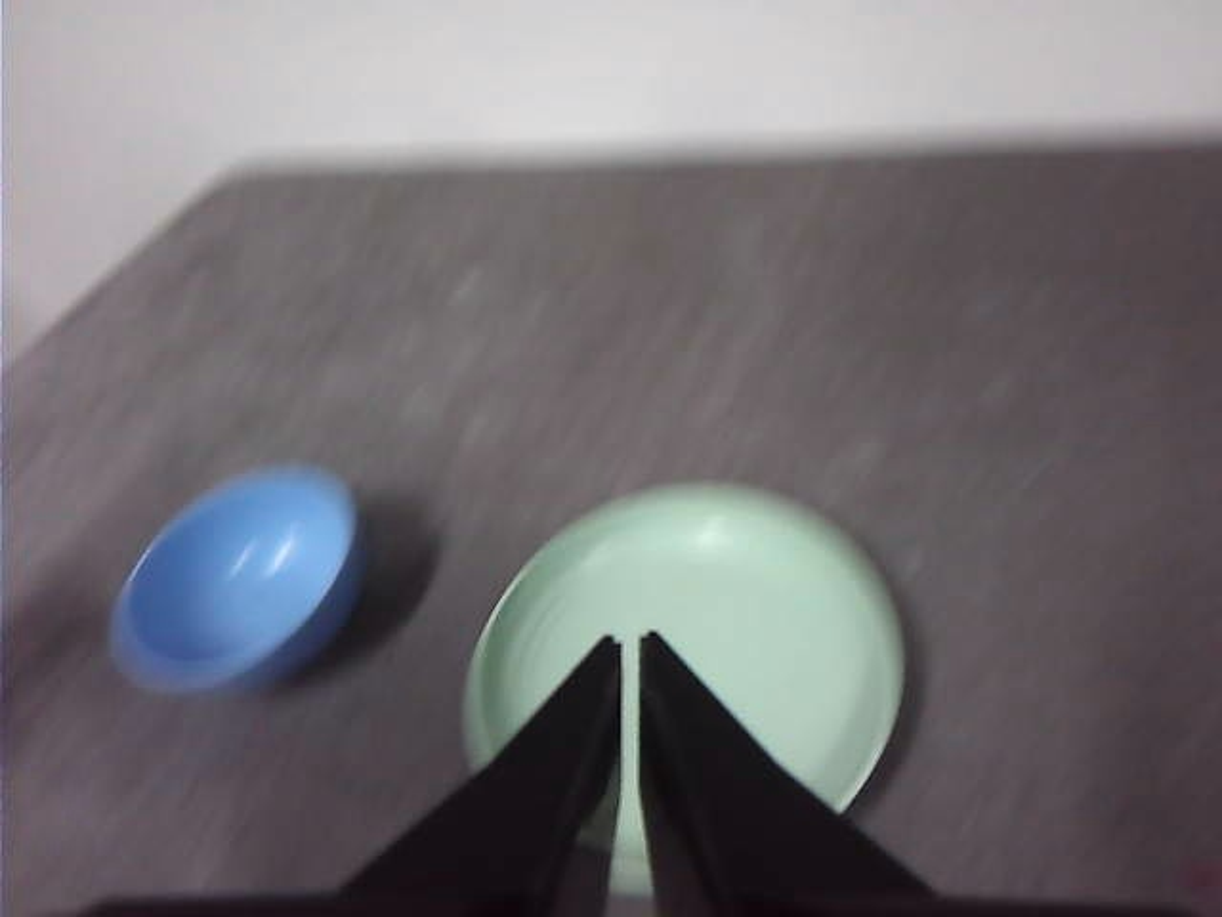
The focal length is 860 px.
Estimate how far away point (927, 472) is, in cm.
46.6
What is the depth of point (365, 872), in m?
0.070
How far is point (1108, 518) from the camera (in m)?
0.422
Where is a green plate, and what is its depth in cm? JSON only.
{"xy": [745, 614], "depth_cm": 43.1}
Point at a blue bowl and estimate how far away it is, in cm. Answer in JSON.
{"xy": [241, 577], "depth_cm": 51.9}
